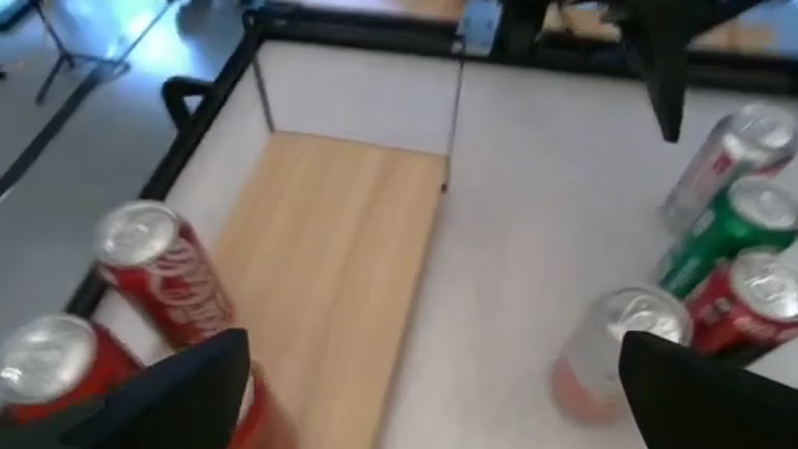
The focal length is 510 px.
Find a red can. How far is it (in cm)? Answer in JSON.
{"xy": [748, 306], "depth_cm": 33.3}
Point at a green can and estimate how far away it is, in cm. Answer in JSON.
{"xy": [756, 215], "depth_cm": 37.3}
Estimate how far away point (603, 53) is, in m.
0.670
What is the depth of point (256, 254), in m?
0.466
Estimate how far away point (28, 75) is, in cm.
226.2
